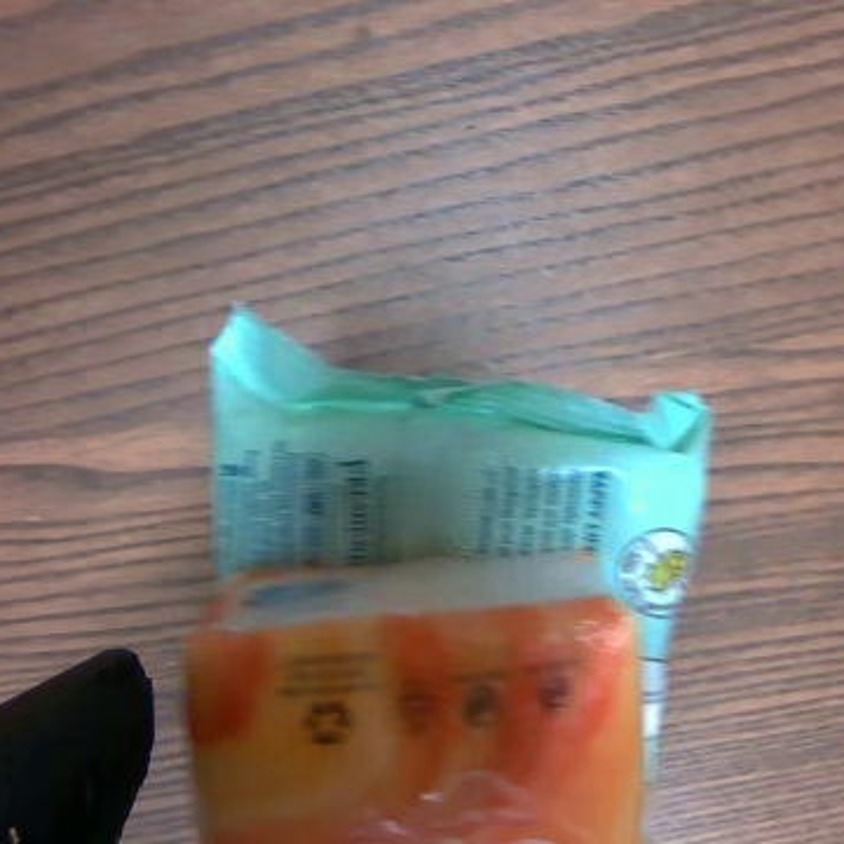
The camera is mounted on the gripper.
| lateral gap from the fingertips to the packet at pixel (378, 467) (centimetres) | 2.1 to the left |
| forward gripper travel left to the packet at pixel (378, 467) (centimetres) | 2.2 |
